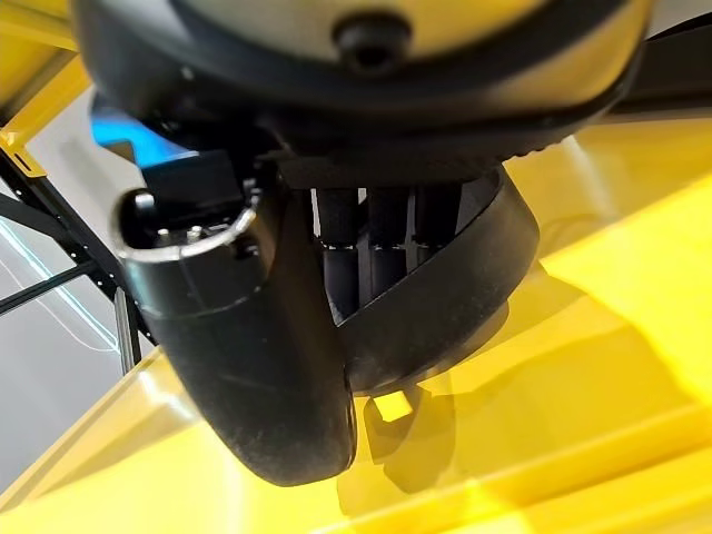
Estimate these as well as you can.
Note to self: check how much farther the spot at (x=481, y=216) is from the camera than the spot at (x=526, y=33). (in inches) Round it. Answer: about 2 inches
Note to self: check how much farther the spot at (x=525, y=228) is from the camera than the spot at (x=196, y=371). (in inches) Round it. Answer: about 2 inches
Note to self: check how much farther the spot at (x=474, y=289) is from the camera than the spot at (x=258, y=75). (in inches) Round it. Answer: about 2 inches
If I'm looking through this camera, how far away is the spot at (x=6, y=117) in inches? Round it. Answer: about 18 inches
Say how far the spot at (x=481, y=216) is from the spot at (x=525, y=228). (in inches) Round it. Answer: about 1 inch
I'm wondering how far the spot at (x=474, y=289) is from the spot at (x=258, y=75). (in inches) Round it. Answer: about 3 inches
